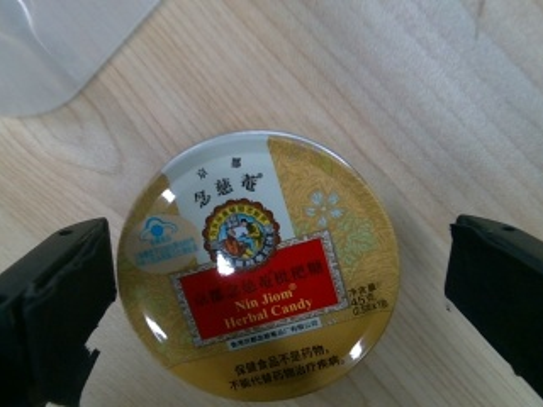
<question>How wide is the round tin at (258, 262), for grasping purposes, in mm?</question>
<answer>roughly 69mm</answer>
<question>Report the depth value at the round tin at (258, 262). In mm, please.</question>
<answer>That's 91mm.</answer>
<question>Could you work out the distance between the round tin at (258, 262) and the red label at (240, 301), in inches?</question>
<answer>Just about 0.4in.</answer>
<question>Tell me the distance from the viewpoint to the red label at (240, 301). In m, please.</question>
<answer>Approximately 0.093m.</answer>
